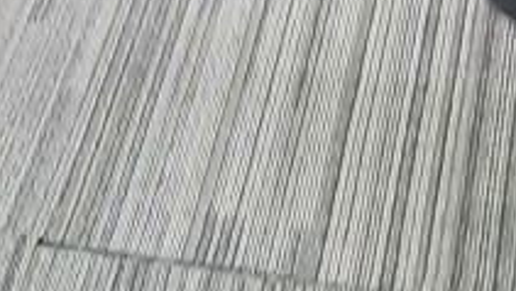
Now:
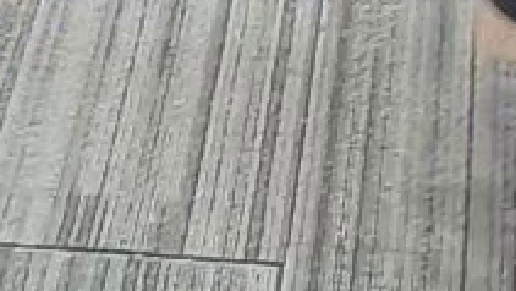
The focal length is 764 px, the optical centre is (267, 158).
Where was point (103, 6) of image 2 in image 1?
[242, 36]
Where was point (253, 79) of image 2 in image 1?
[389, 114]
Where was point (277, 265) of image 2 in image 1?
out of view
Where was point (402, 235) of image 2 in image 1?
out of view
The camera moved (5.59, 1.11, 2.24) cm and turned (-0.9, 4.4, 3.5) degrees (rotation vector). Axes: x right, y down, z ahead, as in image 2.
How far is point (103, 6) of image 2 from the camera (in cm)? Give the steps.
Match in image 1: (242, 36)
Lens distortion: small
Without the rotation = (242, 36) rotated by (0.9, -4.4, -3.5) degrees = (175, 26)
Disparity in x = 175 - 103 = 72 px
Pixels from centre = 175 - 267 = -92 px
Depth = (focal length * move right - pixels from centre * move ahead) / disparity = (764 * 5.59 - (-92) * 2.24) / 72 = (4270.76 - (-206.08)) / 72 = 4476.84 / 72 = 62.2 cm
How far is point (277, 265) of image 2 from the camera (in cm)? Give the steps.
Match in image 1: out of view, so can't triangulate
Depth by eye: about 49.3 cm
